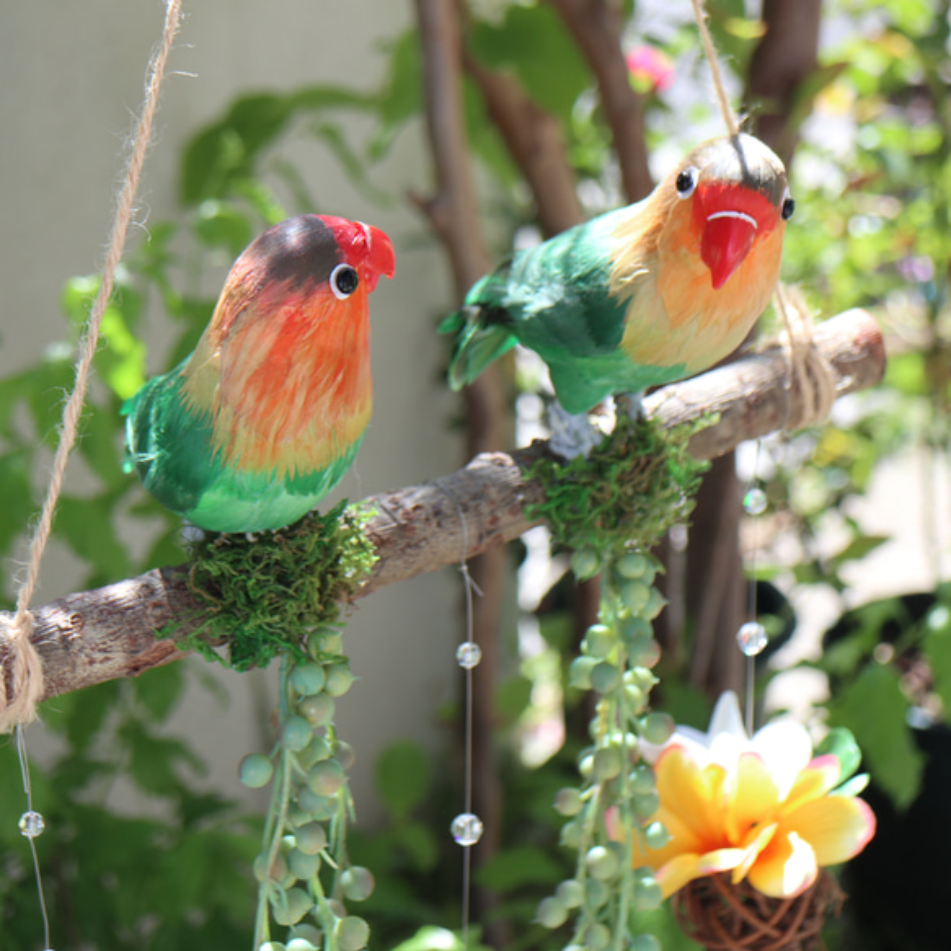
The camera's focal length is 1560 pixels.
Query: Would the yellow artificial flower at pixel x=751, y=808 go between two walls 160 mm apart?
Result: Yes
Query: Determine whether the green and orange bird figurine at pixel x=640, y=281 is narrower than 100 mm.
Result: Yes
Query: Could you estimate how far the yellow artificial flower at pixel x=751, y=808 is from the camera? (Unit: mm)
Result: 483 mm
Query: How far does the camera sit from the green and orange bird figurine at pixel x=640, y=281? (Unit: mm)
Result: 432 mm
